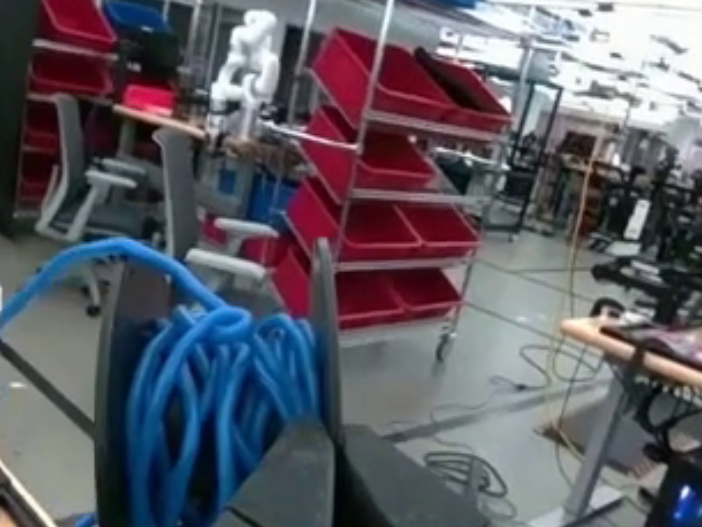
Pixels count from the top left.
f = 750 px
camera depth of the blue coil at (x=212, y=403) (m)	0.1
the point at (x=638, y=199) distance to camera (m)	5.5
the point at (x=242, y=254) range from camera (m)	3.0
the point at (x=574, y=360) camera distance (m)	4.6
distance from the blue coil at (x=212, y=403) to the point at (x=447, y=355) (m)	4.3
